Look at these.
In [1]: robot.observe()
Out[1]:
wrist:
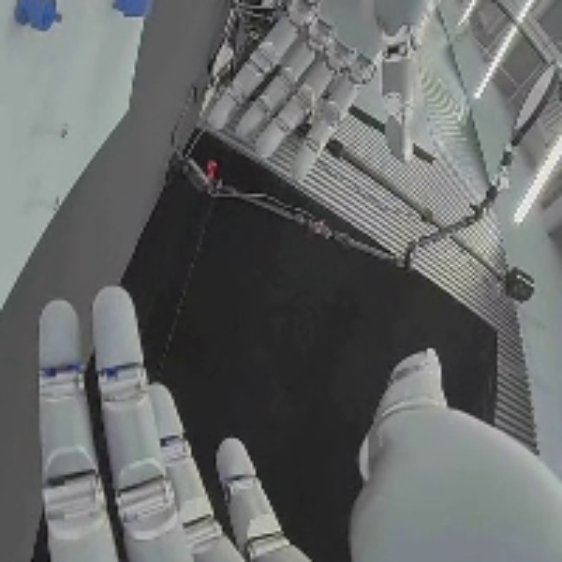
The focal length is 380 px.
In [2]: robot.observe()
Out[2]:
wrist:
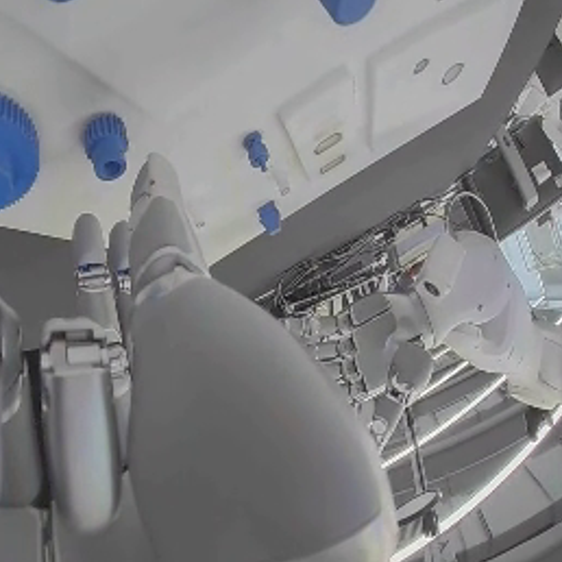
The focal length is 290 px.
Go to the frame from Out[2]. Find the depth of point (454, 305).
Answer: 30 cm.
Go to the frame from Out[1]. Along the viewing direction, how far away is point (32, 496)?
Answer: 36 cm.
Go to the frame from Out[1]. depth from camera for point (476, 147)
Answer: 296 cm.
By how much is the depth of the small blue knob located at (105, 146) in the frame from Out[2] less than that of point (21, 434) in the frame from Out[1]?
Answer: 18 cm.
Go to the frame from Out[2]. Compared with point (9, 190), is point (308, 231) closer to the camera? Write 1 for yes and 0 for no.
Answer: 0
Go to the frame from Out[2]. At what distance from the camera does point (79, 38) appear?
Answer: 7 cm.
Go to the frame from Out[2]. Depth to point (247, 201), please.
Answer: 27 cm.
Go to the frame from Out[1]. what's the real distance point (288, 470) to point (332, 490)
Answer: 14 cm.
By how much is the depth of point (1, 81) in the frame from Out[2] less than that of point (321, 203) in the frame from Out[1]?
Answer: 113 cm.
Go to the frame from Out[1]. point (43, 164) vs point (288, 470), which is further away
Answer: Point (288, 470).
